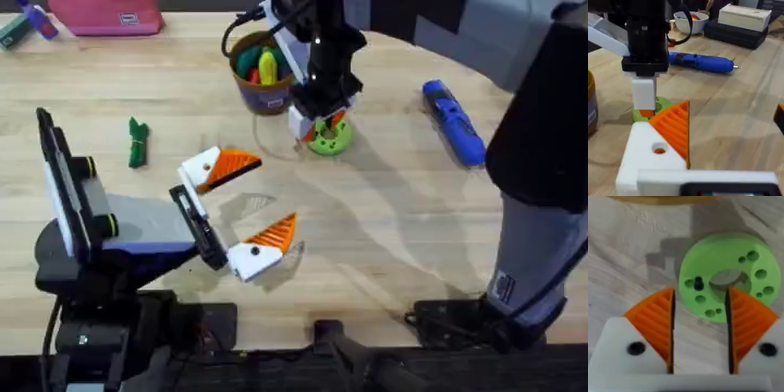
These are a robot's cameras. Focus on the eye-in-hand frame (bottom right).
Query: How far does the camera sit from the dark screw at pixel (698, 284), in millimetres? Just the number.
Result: 211
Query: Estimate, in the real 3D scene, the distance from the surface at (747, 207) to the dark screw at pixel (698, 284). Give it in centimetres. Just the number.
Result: 7.5
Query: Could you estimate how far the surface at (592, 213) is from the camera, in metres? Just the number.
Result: 0.200
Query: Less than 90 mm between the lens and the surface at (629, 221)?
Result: no
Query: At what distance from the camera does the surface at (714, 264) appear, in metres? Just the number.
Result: 0.200
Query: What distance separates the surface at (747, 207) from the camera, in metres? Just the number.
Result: 0.191
